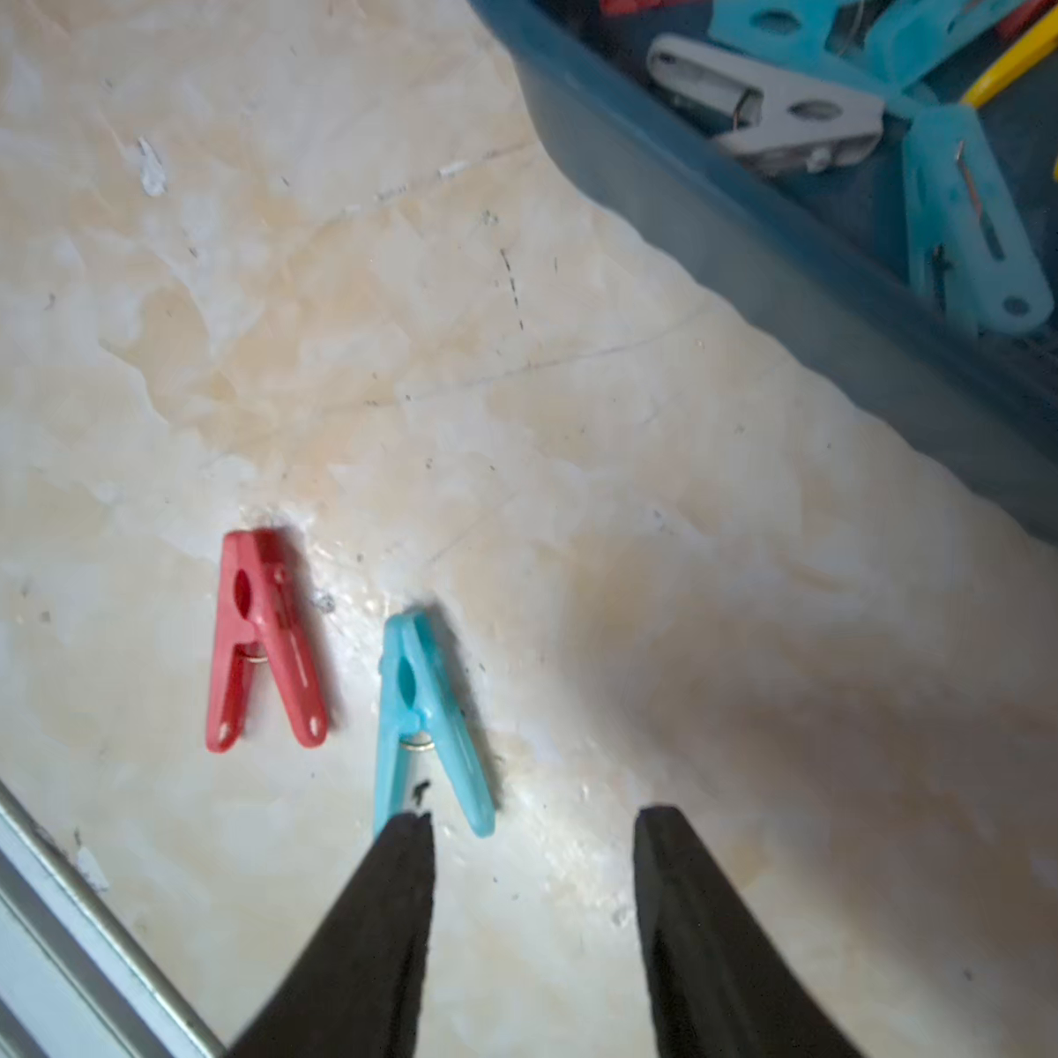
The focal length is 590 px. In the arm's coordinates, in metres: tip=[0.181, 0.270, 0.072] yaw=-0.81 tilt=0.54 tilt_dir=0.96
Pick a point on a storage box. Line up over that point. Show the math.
Storage box: pixel (867, 302)
Spot straight below the gripper: (554, 744)
Offset right in the picture ≈ 0.050 m
Offset up in the picture ≈ 0.078 m
Picture right, in the arm's axes = (cos(yaw), sin(yaw)) = (cos(-0.81), sin(-0.81)) = (0.689, -0.724)
Picture up, in the arm's axes = (-sin(yaw), cos(yaw)) = (0.724, 0.689)
Move = offset right · picture right + offset up · picture up = 0.050 · (0.689, -0.724) + 0.078 · (0.724, 0.689) = (0.091, 0.018) m
Target = tip + move = (0.181, 0.270) + (0.091, 0.018) = (0.272, 0.288) m
Distance to move = √(0.091² + 0.018²) = 0.093 m
Lined up already (within 0.02 m)? 0.093 ≥ 0.02, so no
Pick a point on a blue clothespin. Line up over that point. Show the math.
Blue clothespin: pixel (427, 723)
Spot straight below the gripper: (554, 744)
Offset right in the picture ≈ -0.031 m
Offset up in the picture ≈ 0.007 m
Picture right, in the arm's axes = (cos(yaw), sin(yaw)) = (cos(-0.81), sin(-0.81)) = (0.689, -0.724)
Picture up, in the arm's axes = (-sin(yaw), cos(yaw)) = (0.724, 0.689)
Move = offset right · picture right + offset up · picture up = -0.031 · (0.689, -0.724) + 0.007 · (0.724, 0.689) = (-0.016, 0.027) m
Target = tip + move = (0.181, 0.270) + (-0.016, 0.027) = (0.165, 0.297) m
Distance to move = √((-0.016)² + 0.027²) = 0.031 m
Lined up already (within 0.02 m)? 0.031 ≥ 0.02, so no
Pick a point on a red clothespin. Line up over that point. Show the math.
Red clothespin: pixel (264, 642)
Spot straight below the gripper: (554, 744)
Offset right in the picture ≈ -0.074 m
Offset up in the picture ≈ 0.025 m
Picture right, in the arm's axes = (cos(yaw), sin(yaw)) = (cos(-0.81), sin(-0.81)) = (0.689, -0.724)
Picture up, in the arm's axes = (-sin(yaw), cos(yaw)) = (0.724, 0.689)
Move = offset right · picture right + offset up · picture up = -0.074 · (0.689, -0.724) + 0.025 · (0.724, 0.689) = (-0.033, 0.071) m
Target = tip + move = (0.181, 0.270) + (-0.033, 0.071) = (0.148, 0.341) m
Distance to move = √((-0.033)² + 0.071²) = 0.078 m
Lined up already (within 0.02 m)? 0.078 ≥ 0.02, so no
